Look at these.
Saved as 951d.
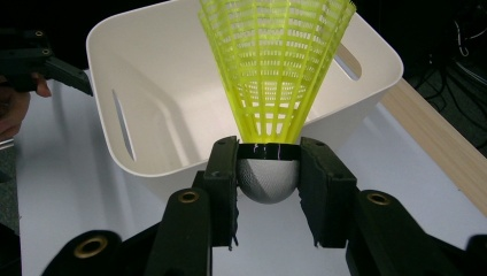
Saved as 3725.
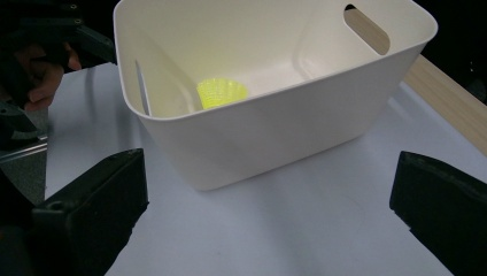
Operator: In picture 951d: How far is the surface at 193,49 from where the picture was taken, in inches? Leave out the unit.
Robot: 12.3
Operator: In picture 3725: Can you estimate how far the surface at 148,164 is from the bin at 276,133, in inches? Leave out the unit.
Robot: 7.0
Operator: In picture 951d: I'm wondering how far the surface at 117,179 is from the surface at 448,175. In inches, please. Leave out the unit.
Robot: 17.9
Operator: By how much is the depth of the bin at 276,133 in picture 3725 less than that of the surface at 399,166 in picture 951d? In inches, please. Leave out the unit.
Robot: 4.7
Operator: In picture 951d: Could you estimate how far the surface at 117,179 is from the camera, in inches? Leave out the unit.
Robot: 12.3
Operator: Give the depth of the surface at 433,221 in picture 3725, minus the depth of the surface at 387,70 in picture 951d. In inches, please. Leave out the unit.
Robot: -6.5
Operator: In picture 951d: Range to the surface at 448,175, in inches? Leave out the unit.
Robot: 14.0
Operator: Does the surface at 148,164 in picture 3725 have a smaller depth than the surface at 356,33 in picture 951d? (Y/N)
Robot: N
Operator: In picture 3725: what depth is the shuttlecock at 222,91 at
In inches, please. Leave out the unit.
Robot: 12.2
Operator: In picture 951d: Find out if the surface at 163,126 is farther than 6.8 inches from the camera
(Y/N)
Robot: Y
